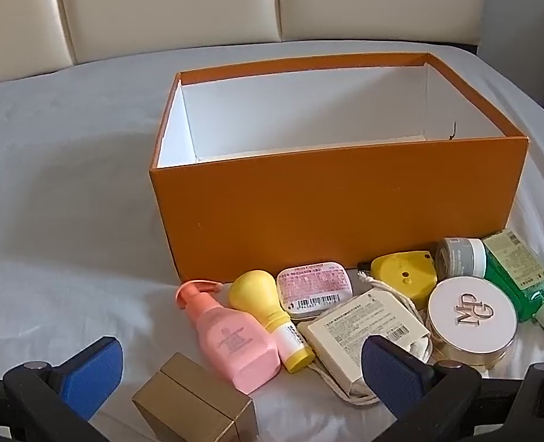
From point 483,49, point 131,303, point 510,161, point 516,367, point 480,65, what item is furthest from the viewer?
point 483,49

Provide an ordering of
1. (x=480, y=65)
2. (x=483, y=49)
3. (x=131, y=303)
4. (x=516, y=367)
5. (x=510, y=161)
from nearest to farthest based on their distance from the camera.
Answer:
1. (x=516, y=367)
2. (x=510, y=161)
3. (x=131, y=303)
4. (x=480, y=65)
5. (x=483, y=49)

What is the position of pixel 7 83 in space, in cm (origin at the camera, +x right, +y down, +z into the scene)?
(-57.8, -31.4, 80.3)

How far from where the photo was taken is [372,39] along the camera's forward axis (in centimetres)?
80.6

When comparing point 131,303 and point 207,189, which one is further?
point 131,303

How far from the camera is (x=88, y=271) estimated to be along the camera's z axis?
0.361 meters

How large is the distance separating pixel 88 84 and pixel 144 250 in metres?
0.502

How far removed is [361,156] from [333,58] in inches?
7.74

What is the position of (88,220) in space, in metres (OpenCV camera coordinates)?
(-0.186, -0.002, 0.417)

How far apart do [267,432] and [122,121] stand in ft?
1.587

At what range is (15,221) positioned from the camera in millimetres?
424

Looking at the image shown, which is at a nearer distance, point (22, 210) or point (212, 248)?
point (212, 248)

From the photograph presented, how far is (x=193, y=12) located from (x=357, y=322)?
70.9 cm

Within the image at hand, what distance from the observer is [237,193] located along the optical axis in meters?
0.291

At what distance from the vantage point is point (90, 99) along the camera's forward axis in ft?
2.214

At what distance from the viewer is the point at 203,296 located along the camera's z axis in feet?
1.019

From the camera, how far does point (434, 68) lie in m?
0.421

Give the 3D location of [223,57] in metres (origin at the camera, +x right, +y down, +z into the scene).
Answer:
(-0.087, -0.304, 0.764)

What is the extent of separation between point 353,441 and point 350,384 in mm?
37

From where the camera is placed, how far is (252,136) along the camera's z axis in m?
0.477

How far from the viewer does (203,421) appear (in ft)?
0.696

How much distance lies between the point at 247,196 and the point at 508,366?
8.61 inches

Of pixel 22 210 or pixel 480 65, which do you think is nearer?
pixel 22 210
